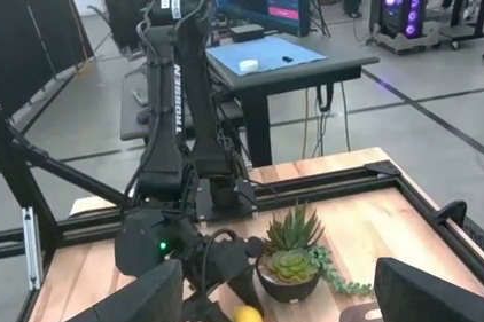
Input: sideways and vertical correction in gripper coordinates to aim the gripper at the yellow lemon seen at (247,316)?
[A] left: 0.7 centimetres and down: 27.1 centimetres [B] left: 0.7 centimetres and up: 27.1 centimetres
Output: A
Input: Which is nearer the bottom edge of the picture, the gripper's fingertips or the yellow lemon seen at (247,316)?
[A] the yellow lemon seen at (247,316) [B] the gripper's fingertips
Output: A
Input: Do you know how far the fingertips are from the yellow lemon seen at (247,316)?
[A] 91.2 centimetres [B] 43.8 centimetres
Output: B
